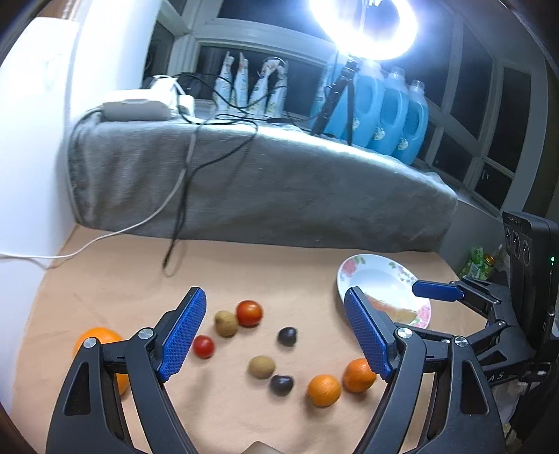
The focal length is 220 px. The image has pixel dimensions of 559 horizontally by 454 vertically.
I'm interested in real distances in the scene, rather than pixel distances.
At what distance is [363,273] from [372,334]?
299 mm

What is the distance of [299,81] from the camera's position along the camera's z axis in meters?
0.850

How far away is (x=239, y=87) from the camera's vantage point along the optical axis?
620 millimetres

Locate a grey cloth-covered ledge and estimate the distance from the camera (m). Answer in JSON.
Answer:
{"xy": [280, 181], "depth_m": 0.315}

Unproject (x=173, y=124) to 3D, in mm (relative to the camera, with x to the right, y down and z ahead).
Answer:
(-139, -147, 245)

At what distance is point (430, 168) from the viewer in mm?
1211

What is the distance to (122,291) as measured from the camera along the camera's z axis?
228 millimetres

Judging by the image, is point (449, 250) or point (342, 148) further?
point (449, 250)

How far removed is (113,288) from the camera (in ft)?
0.737

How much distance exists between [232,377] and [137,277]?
0.614ft

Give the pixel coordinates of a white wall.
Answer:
(31,156)

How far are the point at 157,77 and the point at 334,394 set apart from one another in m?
0.493

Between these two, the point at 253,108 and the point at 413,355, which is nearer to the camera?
the point at 413,355

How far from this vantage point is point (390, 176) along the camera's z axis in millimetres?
337

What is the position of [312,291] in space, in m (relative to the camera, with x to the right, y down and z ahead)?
(0.056, 0.091, 0.314)

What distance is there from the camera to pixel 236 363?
201 millimetres

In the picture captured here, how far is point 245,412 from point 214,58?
46.08 inches

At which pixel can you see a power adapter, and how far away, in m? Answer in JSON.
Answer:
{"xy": [139, 108], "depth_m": 0.229}

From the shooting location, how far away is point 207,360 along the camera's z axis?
19.5 centimetres

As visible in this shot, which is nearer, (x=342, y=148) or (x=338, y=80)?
(x=342, y=148)
